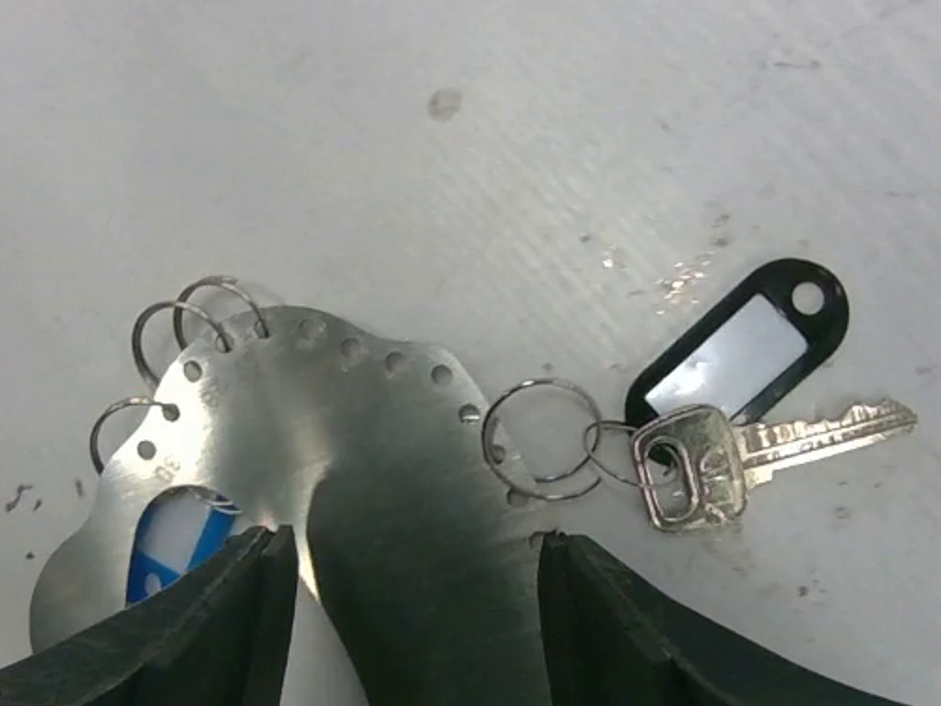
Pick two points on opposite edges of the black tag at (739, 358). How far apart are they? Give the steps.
Actual size ≈ 2.1 cm
Edges: (703, 317), (776, 401)
Size in pixels = √((776 − 703)² + (401 − 317)²) = 111 px
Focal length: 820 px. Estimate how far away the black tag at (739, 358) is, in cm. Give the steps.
Distance = focal length × actual size / size in pixels = 820 × 2.1 / 111 = 15.5 cm
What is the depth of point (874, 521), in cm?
15.4
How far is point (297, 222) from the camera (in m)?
0.173
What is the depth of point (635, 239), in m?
0.161
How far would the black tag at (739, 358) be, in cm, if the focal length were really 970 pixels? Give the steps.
Distance = focal length × actual size / size in pixels = 970 × 2.1 / 111 = 18.4 cm
